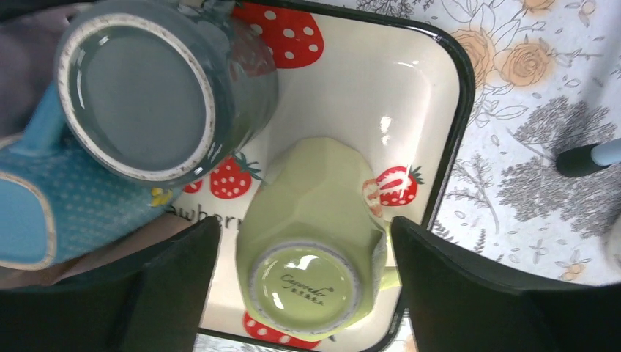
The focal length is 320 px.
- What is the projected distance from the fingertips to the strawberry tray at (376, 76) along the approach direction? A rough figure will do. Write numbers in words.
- Ten centimetres.
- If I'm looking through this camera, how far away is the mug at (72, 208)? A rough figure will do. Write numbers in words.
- Fifteen centimetres.
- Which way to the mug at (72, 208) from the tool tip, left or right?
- Left.
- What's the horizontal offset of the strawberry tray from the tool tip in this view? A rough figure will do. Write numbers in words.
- Right by four centimetres.
